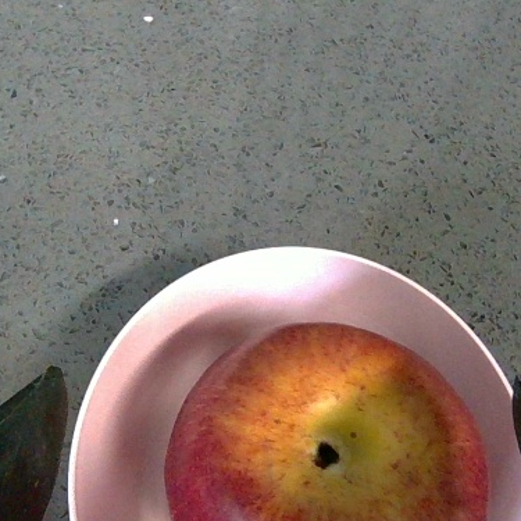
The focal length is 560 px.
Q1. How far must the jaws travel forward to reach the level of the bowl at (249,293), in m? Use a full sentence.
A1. The bowl at (249,293) lies ahead of the gripper tips, along the gripper axis, by 0.06 metres.

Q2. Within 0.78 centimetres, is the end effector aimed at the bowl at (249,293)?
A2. No.

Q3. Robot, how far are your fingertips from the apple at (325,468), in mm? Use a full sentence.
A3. The apple at (325,468) sits 21 millimetres from the gripper's fingertips.

